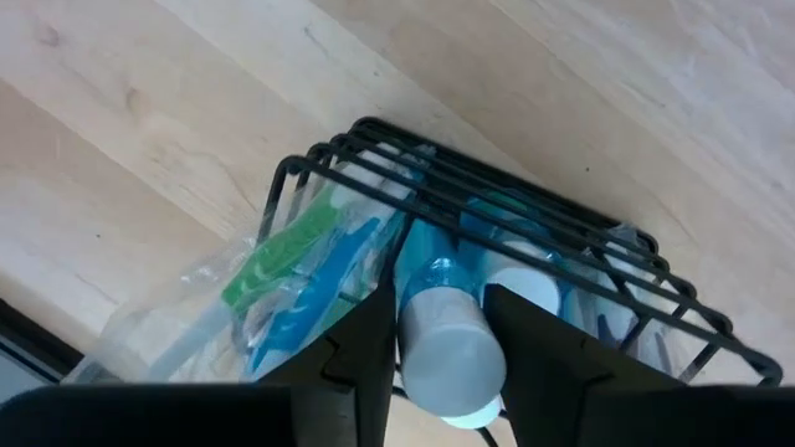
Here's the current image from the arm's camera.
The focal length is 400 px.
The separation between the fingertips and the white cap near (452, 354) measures 1.2in.
